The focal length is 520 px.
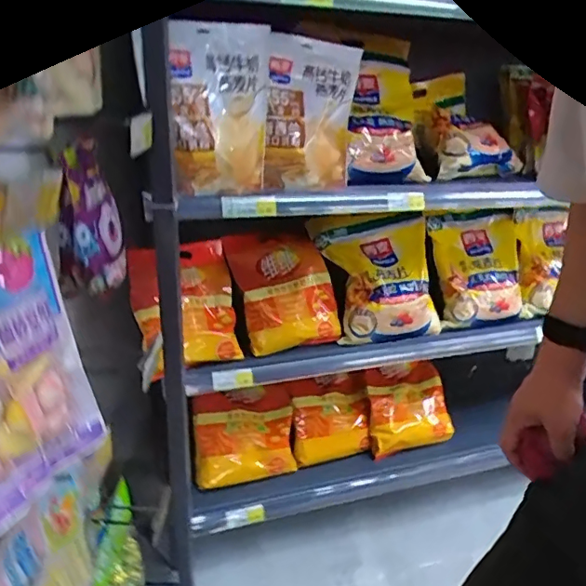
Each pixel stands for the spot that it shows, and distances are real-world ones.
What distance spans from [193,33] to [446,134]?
633 mm

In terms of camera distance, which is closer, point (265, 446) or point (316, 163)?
point (316, 163)

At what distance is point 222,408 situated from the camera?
124.1cm

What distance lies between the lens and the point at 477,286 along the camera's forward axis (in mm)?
1294

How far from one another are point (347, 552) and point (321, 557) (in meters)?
0.07

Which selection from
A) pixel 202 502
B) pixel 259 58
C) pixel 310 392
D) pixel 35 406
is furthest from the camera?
pixel 310 392

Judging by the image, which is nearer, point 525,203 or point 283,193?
point 283,193

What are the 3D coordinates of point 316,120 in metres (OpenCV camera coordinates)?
(0.047, -0.343, 1.042)

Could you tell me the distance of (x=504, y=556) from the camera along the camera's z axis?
25.18 inches

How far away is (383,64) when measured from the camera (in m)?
1.23

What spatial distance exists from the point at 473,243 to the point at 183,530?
0.98 meters

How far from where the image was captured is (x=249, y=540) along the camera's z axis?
1.24 m

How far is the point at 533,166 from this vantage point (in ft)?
4.44

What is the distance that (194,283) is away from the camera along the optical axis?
112.7 centimetres

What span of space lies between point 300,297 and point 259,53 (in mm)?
508

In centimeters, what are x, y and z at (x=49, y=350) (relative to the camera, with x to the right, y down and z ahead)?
(-21.3, 5.0, 45.9)

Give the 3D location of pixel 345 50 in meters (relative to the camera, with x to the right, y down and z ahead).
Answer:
(0.107, -0.496, 1.073)

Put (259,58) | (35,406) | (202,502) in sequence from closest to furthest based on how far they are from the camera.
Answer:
(35,406) → (259,58) → (202,502)

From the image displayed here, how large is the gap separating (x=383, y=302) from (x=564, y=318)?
2.023ft

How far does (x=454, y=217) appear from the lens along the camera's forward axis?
1.33 meters

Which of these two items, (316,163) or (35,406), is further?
(316,163)

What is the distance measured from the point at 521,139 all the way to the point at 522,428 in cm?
106.6

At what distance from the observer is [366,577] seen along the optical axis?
4.080 ft
